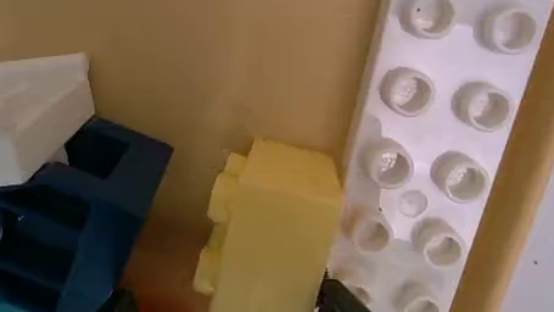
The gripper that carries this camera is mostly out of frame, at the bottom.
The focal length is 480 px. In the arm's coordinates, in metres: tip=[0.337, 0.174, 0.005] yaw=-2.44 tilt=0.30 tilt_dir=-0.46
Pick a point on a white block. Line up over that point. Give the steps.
White block: pixel (438, 126)
Going straight down, the gripper lands at: (228, 308)
Offset right in the image ≈ 0.045 m
Offset up in the image ≈ 0.034 m
Image right, in the arm's axes = (cos(yaw), sin(yaw)) = (cos(-2.44), sin(-2.44)) = (-0.764, -0.645)
Image up, in the arm's axes = (-sin(yaw), cos(yaw)) = (0.645, -0.764)
Move = offset right × image right + offset up × image up = 0.045 × (-0.764, -0.645) + 0.034 × (0.645, -0.764) = (-0.012, -0.055) m
Goal = tip + move = (0.337, 0.174) + (-0.012, -0.055) = (0.325, 0.119) m
Distance to move = √((-0.012)² + (-0.055)²) = 0.056 m
Lined up before the move (within 0.02 m)? 0.056 ≥ 0.02, so no
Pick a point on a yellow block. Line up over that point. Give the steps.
Yellow block: pixel (279, 249)
Going straight down, the gripper lands at: (228, 308)
Offset right in the image ≈ 0.010 m
Offset up in the image ≈ 0.014 m
Image right, in the arm's axes = (cos(yaw), sin(yaw)) = (cos(-2.44), sin(-2.44)) = (-0.764, -0.645)
Image up, in the arm's axes = (-sin(yaw), cos(yaw)) = (0.645, -0.764)
Move = offset right × image right + offset up × image up = 0.010 × (-0.764, -0.645) + 0.014 × (0.645, -0.764) = (0.001, -0.017) m
Goal = tip + move = (0.337, 0.174) + (0.001, -0.017) = (0.338, 0.157) m
Distance to move = √(0.001² + (-0.017)²) = 0.017 m
Lined up before the move (within 0.02 m)? 0.017 < 0.02, so yes
